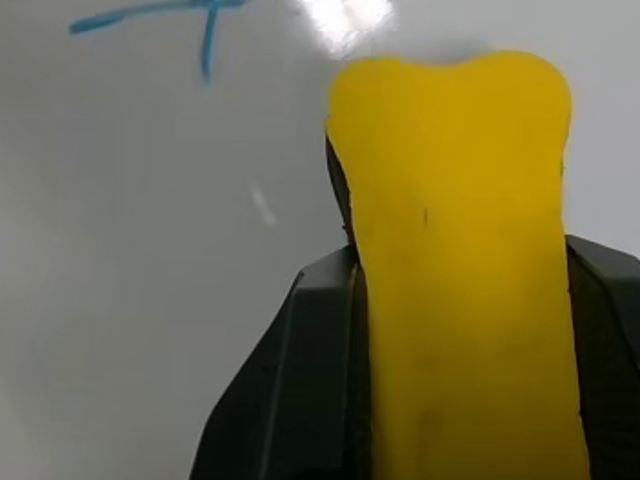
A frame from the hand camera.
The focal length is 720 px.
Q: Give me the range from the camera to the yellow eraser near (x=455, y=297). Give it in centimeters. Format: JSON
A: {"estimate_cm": 8.4}
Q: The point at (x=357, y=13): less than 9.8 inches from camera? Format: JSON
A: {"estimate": true}
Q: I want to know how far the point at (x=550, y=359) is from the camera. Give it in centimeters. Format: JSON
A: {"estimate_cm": 8.2}
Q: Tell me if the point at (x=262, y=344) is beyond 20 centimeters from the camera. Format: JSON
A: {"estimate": false}
